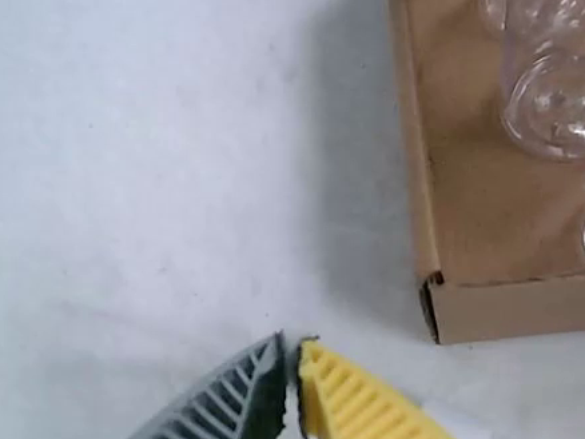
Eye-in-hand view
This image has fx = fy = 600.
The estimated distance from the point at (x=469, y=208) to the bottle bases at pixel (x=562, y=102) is 1.8 in.
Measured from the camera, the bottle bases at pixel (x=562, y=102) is 7.3 in away.
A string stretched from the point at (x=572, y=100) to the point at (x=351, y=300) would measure 3.6 in.
